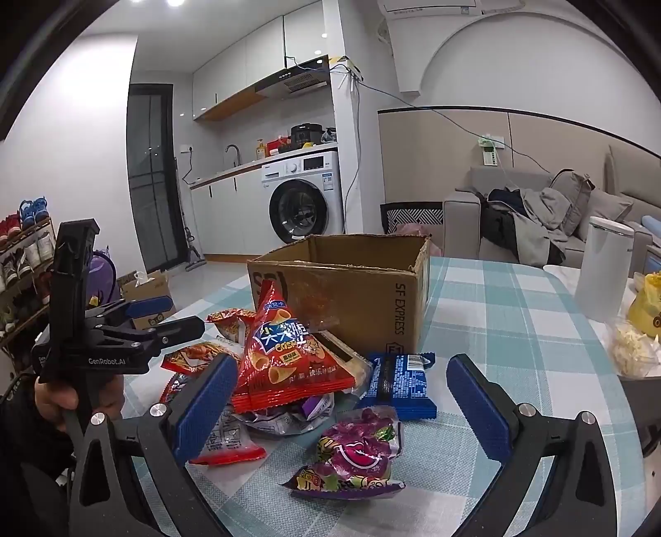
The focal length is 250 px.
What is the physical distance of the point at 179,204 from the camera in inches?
94.39

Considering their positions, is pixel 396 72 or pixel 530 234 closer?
pixel 530 234

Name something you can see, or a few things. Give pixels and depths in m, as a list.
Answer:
- cardboard box (343, 298): 0.264 m
- purple candy bag (355, 453): 0.129 m

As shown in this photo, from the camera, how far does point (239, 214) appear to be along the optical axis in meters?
2.25

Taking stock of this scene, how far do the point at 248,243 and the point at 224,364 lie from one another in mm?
2441

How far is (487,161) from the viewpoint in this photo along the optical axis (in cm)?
169.9

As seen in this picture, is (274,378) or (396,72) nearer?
(274,378)

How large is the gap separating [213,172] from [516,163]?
3.29m

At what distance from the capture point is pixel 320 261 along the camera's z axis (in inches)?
17.95

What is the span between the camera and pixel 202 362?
18.7 centimetres

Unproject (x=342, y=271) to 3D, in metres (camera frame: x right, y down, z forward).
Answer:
(0.001, -0.014, 0.250)

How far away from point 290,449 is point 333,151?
72.18 inches

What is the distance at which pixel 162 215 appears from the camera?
2.25m

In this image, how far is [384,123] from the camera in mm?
2052

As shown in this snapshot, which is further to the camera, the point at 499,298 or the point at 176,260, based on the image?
the point at 176,260

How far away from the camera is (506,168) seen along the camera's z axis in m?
1.62

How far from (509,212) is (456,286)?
104.6 cm

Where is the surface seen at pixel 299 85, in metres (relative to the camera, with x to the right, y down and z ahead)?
(-0.407, -1.897, 1.824)
